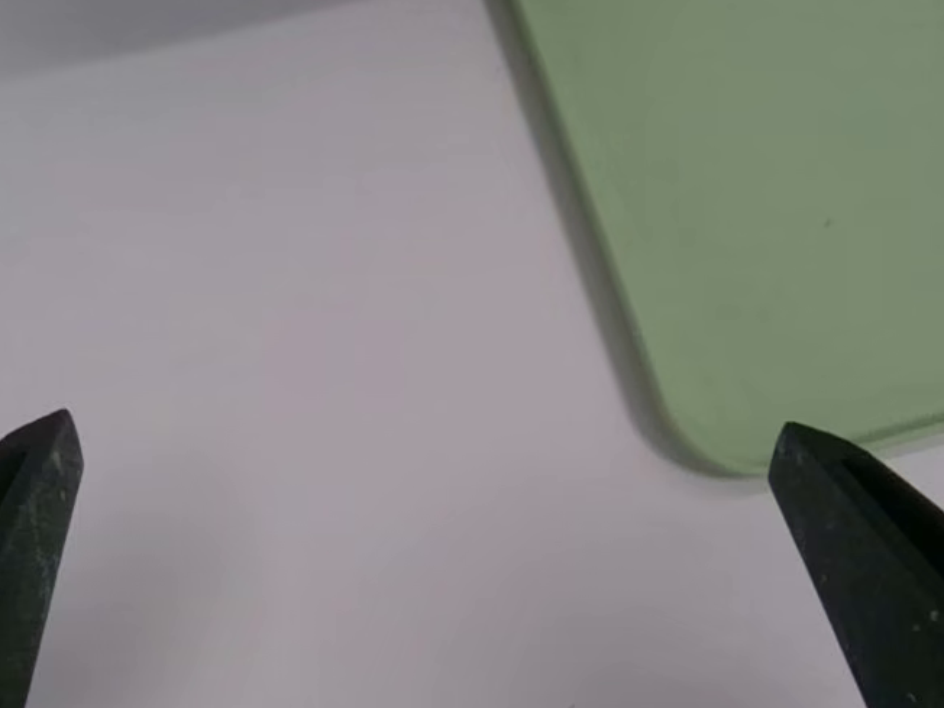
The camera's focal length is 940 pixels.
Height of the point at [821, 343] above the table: 0.0 cm
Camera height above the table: 31.2 cm
